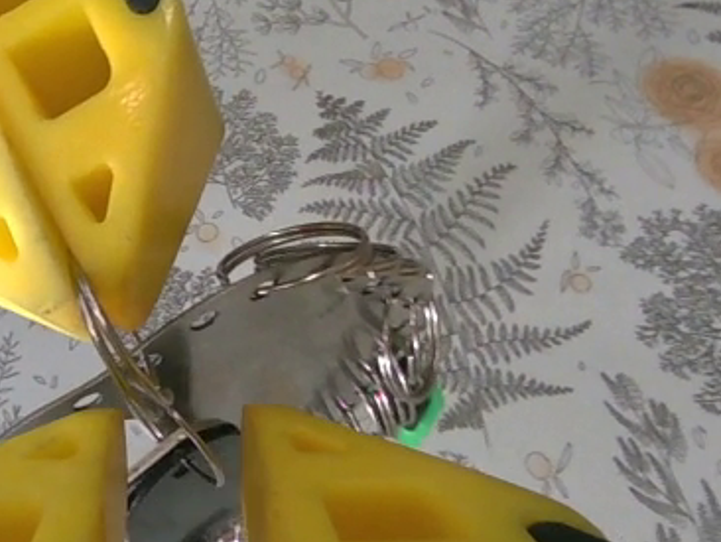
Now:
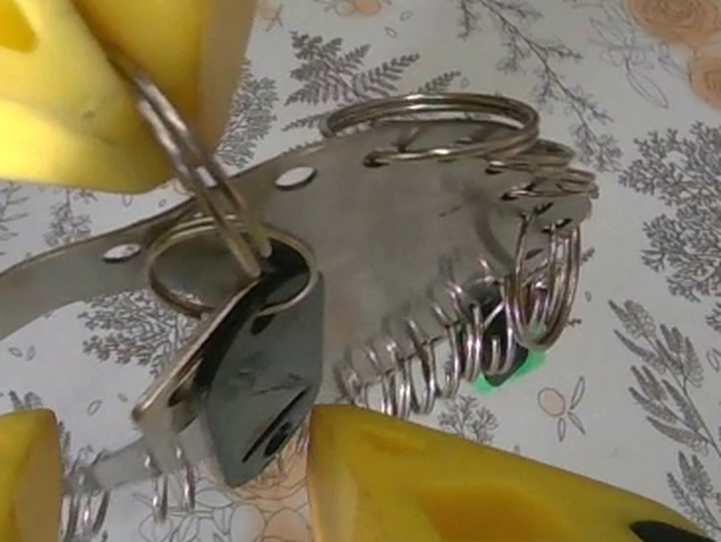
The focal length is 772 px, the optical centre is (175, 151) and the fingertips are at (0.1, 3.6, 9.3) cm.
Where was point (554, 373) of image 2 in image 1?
[542, 437]
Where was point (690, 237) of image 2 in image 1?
[685, 316]
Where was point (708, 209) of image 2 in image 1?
[704, 290]
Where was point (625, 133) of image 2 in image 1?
[630, 209]
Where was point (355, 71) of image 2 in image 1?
[375, 134]
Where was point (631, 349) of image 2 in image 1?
[619, 421]
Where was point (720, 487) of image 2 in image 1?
out of view
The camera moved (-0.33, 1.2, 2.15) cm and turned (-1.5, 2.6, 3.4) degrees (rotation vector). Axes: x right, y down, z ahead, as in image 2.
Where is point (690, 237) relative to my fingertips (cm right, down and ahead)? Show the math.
In image 1: (685, 316)
Lens distortion: small
With the camera's turn undone = (685, 316) rotated by (1.5, -2.6, -3.4) degrees = (642, 262)
Shift in x = 642 - 690 = -48 px
Pixels from centre = 642 - 175 = 467 px
Depth = (focal length * move right - pixels from centre * move ahead) / shift = (772 * (-0.33) - 467 * 2.15) / (-48) = (-254.76 - 1004.05) / (-48) = -1258.81 / (-48) = 26.2 cm
Right of the camera ≈ 17.7 cm
Down from the camera ≈ 3.0 cm
Offset = (right, down, depth) - fingertips = (17.7, 3.0, 26.2) - (0.1, 3.6, 9.3) = (17.6, -0.6, 16.9) cm
Is that point where the fingertips would close? no
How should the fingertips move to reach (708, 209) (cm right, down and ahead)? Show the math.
In image 1: (704, 290)
Lens distortion: small
With the camera's turn undone = (704, 290) rotated by (1.5, -2.6, -3.4) degrees = (659, 236)
Shift in x = 659 - 708 = -49 px
Pixels from centre = 659 - 175 = 484 px
Depth = (focal length * move right - pixels from centre * move ahead) / shift = (772 * (-0.33) - 484 * 2.15) / (-49) = (-254.76 - 1040.6) / (-49) = -1295.36 / (-49) = 26.4 cm
Right of the camera ≈ 18.5 cm
Down from the camera ≈ 2.0 cm
Offset = (right, down, depth) - fingertips = (18.5, 2.0, 26.4) - (0.1, 3.6, 9.3) = (18.4, -1.6, 17.1) cm
Is that point where the fingertips would close? no
